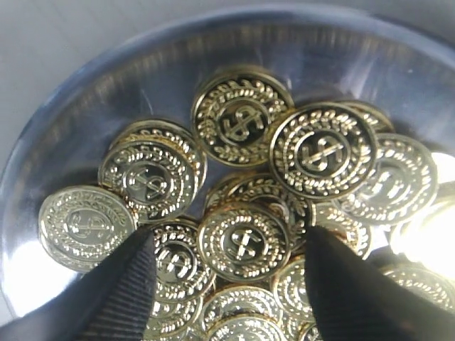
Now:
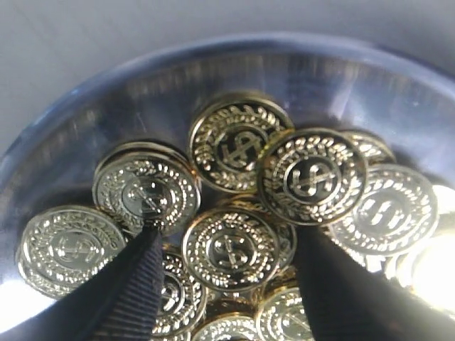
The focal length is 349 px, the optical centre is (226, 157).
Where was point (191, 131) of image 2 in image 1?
[194, 107]
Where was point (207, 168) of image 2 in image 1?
[211, 142]
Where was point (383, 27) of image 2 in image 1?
out of view
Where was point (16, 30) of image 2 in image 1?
[25, 14]
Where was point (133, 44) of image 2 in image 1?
[135, 23]
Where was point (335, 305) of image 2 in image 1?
on the gripper
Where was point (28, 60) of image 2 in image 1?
[38, 43]
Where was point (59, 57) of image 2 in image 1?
[66, 40]
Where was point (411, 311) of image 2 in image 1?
on the gripper
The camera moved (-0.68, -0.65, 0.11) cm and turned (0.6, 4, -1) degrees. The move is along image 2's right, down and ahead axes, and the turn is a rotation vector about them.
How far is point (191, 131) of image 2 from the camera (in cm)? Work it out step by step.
In image 1: (194, 107)
Lens distortion: small
With the camera's turn undone = (194, 107) rotated by (-0.6, -4, 1) degrees = (170, 110)
Parallax in x = 170 - 191 = -21 px
Pixels from centre = 170 - 226 = -56 px
Depth = (focal length * move right - pixels from centre * move ahead) / parallax = (349 * (-0.68) - (-56) * 0.11) / (-21) = (-237.32 - (-6.16)) / (-21) = -231.16 / (-21) = 11.0 cm
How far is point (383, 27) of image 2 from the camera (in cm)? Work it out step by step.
In image 1: out of view, so can't triangulate
Depth: about 10.1 cm
